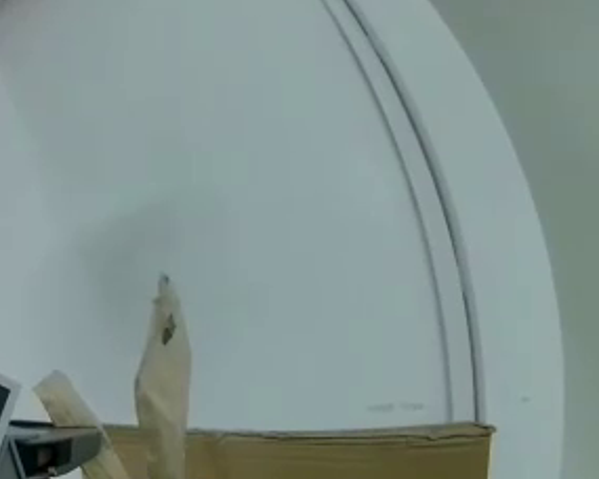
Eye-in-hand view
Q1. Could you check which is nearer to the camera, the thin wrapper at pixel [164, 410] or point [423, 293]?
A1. The thin wrapper at pixel [164, 410].

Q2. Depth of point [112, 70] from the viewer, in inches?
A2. 23.0 in.

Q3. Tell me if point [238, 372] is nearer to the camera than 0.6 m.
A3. Yes.

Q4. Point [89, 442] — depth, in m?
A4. 0.177 m.

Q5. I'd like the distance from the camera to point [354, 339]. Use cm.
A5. 37.1 cm.

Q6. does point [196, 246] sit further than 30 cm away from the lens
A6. Yes.

